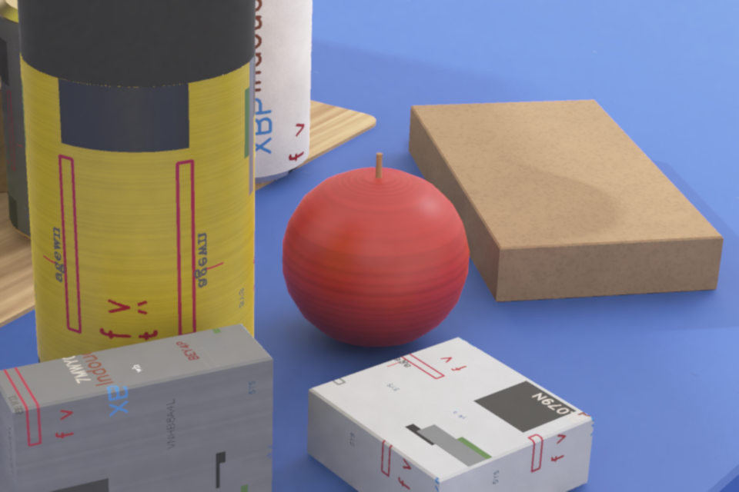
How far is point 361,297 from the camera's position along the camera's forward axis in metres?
0.62

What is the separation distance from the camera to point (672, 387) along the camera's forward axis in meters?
0.64

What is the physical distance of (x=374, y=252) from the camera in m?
0.62

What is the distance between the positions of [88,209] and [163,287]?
0.117ft

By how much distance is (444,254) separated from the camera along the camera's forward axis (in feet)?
2.06

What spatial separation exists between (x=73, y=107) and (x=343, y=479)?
0.17m

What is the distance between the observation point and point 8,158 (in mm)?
724

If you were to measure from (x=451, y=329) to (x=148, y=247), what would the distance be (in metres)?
0.20

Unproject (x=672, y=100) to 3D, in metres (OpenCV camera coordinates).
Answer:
(0.180, -0.087, 0.950)

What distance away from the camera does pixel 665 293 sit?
71.3 centimetres

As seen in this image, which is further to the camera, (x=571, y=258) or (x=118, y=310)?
(x=571, y=258)

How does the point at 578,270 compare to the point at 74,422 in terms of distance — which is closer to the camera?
the point at 74,422

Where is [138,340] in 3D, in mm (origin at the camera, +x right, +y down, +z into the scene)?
(-76, 31, 526)

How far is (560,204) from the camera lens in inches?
28.84

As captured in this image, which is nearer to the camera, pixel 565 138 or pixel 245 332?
pixel 245 332

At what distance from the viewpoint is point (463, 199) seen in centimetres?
74.6

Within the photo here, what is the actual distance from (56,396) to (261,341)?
0.19m
